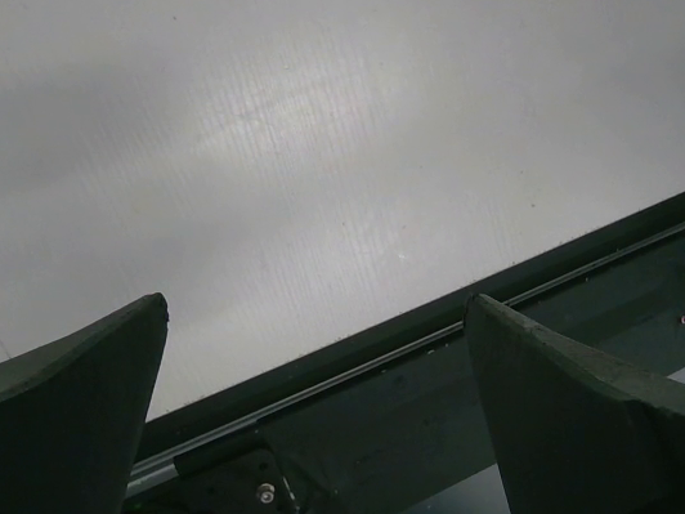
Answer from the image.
range to the point at (638,188) (centimeters) = 42.6
the point at (617,139) camera distance (centimeters) = 40.7
the point at (514,52) depth (from camera) (centimeters) = 35.9
distance from camera to the point at (529,416) (centimeters) = 10.7
